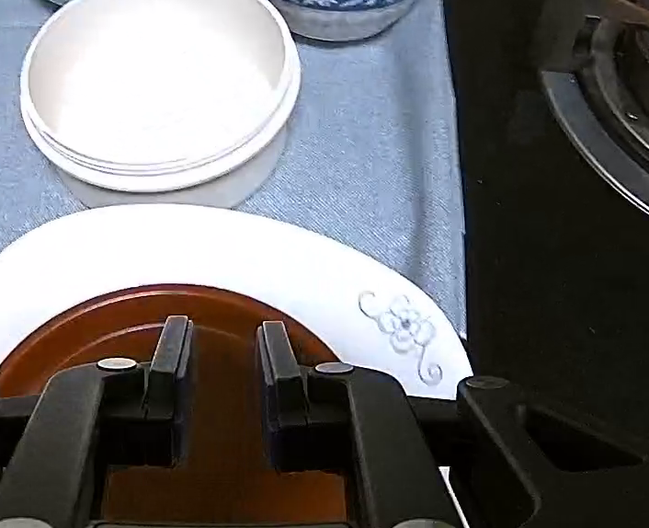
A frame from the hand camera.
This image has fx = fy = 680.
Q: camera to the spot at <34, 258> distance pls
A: The spot at <34, 258> is at a depth of 25.5 cm.
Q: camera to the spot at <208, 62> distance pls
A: The spot at <208, 62> is at a depth of 33.9 cm.
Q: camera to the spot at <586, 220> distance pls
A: The spot at <586, 220> is at a depth of 31.4 cm.
